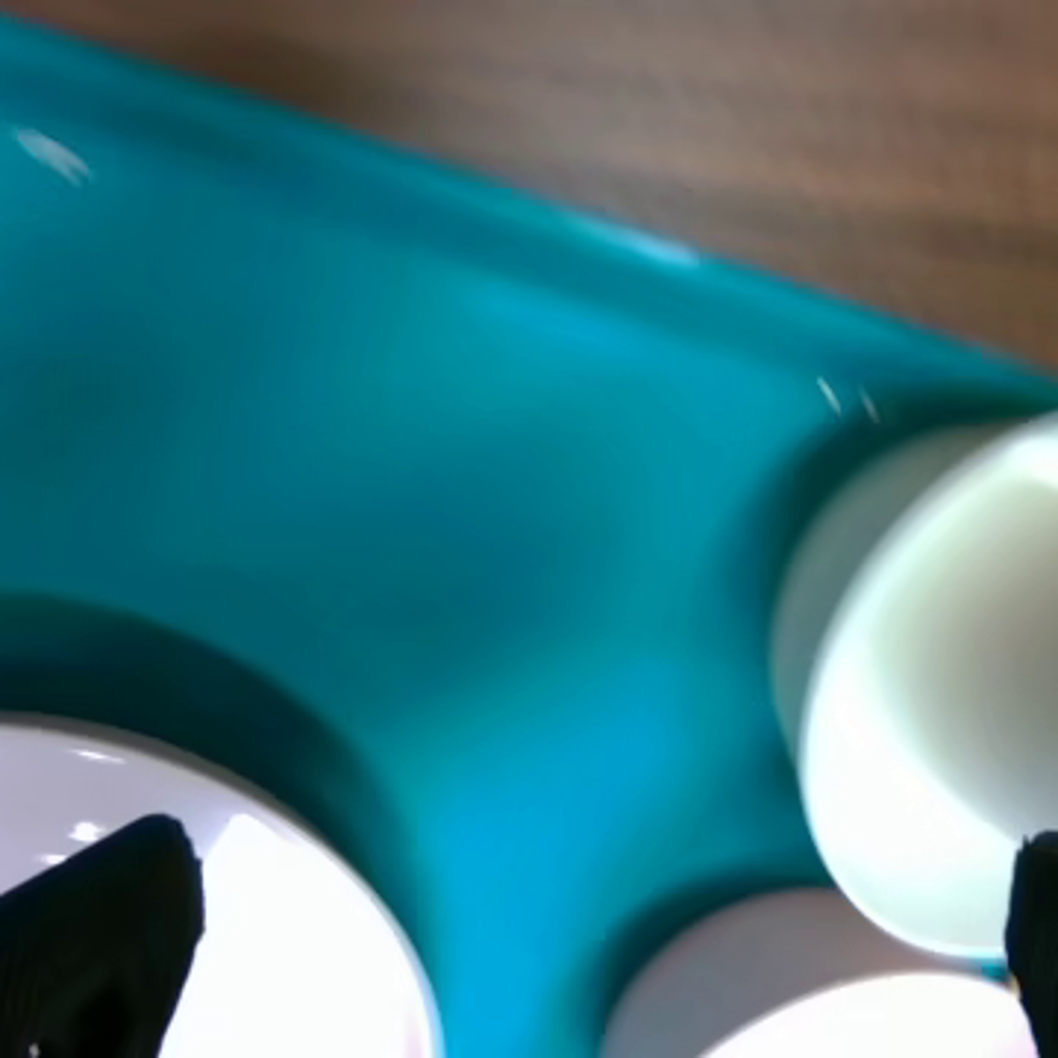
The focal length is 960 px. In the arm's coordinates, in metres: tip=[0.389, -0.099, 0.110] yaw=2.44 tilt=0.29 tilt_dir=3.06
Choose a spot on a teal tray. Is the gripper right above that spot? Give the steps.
Teal tray: at (198, 412)
Spot straight below the gripper: (476, 539)
Error right in the image ≈ -0.052 m
Error up in the image ≈ 0.028 m
Image right, in the arm's axes = (cos(yaw), sin(yaw)) = (cos(2.44), sin(2.44)) = (-0.764, 0.645)
Image up, in the arm's axes = (-sin(yaw), cos(yaw)) = (-0.645, -0.764)
Move = error right · image right + error up · image up = -0.052 · (-0.764, 0.645) + 0.028 · (-0.645, -0.764) = (0.022, -0.055) m
Goal = tip + move = (0.389, -0.099) + (0.022, -0.055) = (0.411, -0.154) m
Distance to move = √(0.022² + (-0.055)²) = 0.059 m
Lined up (within 0.02 m)? 0.059 ≥ 0.02, so no
